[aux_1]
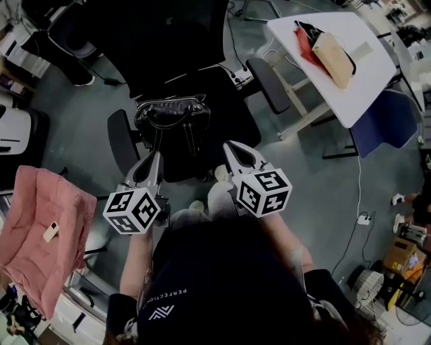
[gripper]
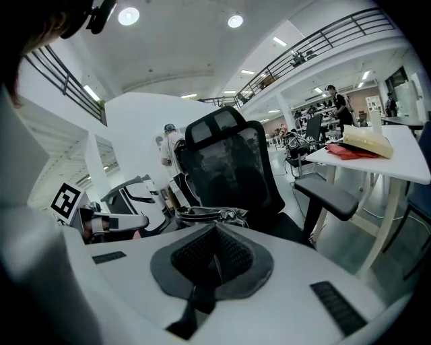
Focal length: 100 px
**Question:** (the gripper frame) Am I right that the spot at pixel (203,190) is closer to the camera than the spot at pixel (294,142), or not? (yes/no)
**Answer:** yes

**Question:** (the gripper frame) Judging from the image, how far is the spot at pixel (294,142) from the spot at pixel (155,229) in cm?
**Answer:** about 234.1 cm

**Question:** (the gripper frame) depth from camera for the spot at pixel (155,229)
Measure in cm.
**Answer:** about 130.1 cm

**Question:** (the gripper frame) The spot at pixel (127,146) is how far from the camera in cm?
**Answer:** about 189.6 cm

